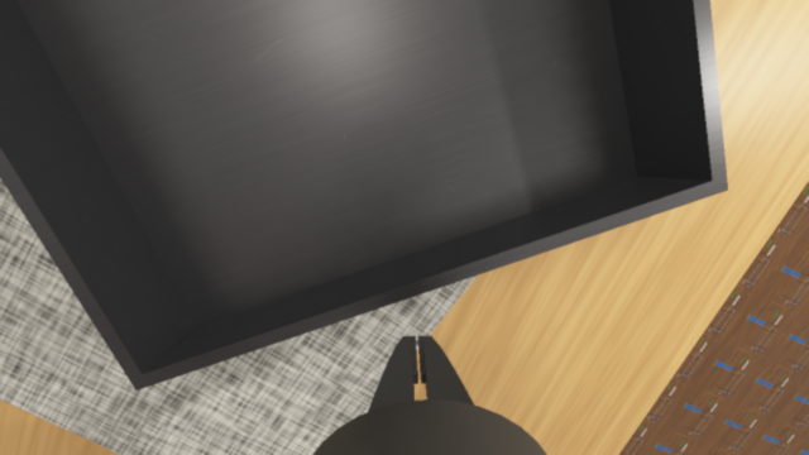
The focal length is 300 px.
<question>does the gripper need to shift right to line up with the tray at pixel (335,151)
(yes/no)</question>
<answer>no</answer>
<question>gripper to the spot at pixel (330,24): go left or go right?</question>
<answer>left</answer>
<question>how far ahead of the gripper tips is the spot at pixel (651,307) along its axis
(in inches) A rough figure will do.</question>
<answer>2 in</answer>
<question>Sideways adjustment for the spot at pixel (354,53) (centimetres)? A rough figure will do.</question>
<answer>left 3 cm</answer>
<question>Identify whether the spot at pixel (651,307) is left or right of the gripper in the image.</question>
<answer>right</answer>
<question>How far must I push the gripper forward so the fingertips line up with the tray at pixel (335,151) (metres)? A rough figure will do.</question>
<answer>0.04 m</answer>
